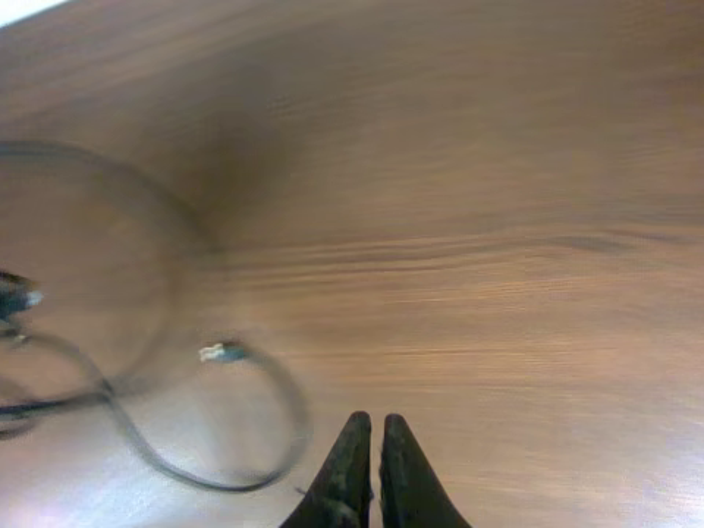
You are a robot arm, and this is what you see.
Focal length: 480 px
What's the as-the-crow-flies distance from the surface at 18,156 to the surface at 90,292?
Options: 11.0 cm | 116.5 cm | 24.1 cm | 53.0 cm

24.1 cm

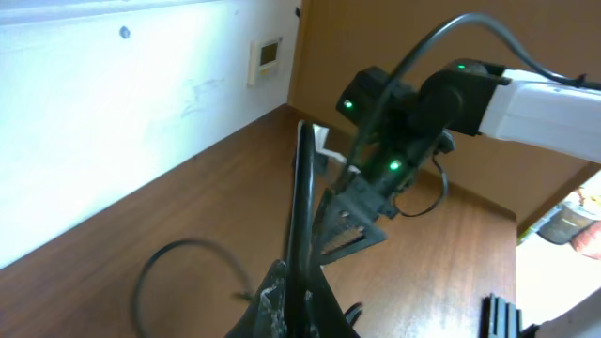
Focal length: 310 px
What's the as-the-crow-flies distance from the surface at 297,100 to the surface at 237,130?
Options: 12.2 cm | 18.3 cm | 27.6 cm

27.6 cm

